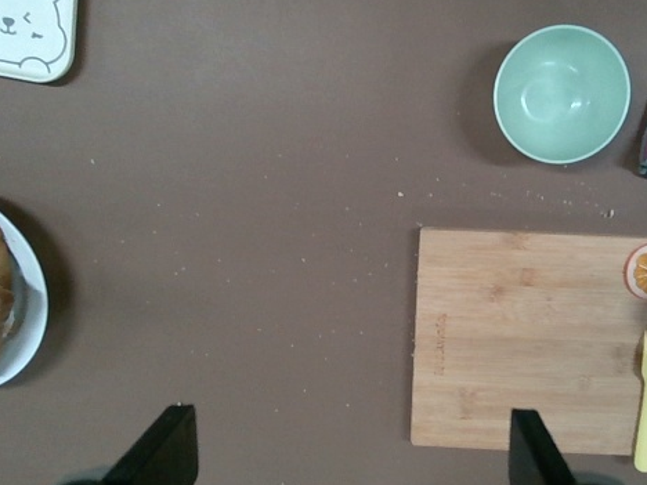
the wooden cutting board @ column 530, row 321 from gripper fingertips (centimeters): 41.5
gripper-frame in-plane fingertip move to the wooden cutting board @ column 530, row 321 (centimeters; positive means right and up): 15.5, -8.1
